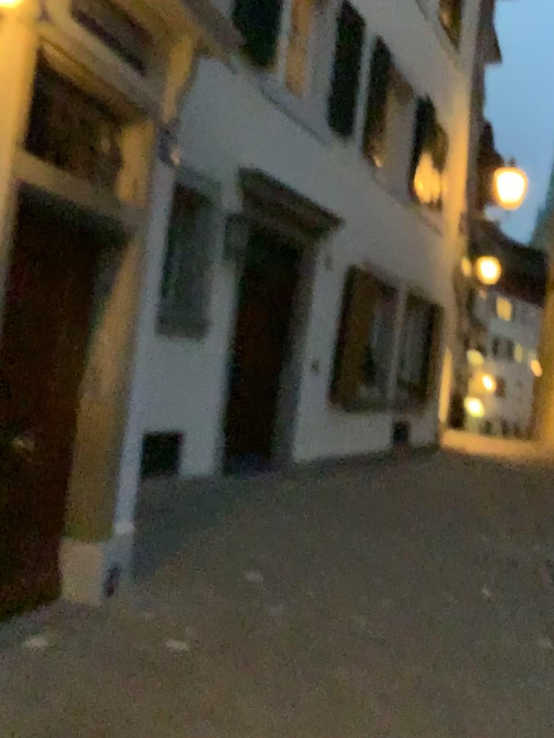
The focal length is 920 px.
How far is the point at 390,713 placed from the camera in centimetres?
370

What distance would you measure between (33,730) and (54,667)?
582 millimetres

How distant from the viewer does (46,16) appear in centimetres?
348

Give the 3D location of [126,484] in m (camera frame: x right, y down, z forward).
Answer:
(-0.77, 0.60, 4.80)

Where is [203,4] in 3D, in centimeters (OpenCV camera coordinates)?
(-37, -185, 459)

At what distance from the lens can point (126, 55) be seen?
4229 mm

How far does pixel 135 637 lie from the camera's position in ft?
13.8

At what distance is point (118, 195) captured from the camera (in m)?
4.58

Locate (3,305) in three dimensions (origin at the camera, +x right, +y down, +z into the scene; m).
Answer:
(-1.10, -0.25, 3.72)

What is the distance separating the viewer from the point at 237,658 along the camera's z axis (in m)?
4.09

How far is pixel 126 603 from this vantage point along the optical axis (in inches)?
184

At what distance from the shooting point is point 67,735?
314cm

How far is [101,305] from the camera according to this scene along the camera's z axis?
4674 mm
